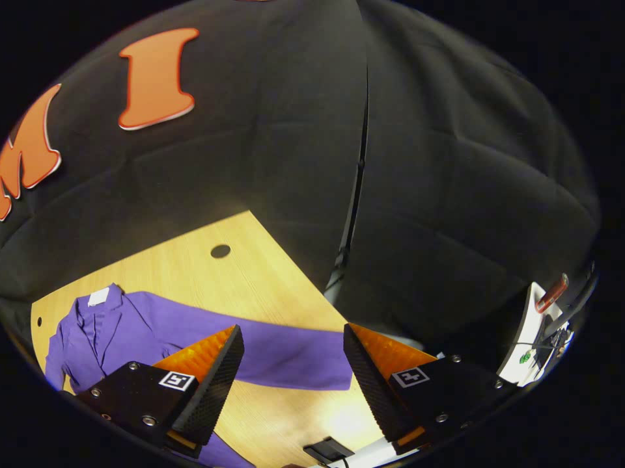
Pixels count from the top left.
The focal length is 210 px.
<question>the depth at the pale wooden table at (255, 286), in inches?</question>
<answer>16.1 inches</answer>
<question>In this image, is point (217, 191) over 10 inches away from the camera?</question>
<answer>Yes</answer>
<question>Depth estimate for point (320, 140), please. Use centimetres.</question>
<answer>55.9 centimetres</answer>
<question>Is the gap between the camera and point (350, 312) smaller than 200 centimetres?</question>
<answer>Yes</answer>
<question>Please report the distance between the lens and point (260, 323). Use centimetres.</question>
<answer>33.0 centimetres</answer>
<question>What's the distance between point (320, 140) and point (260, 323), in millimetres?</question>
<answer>554 millimetres</answer>
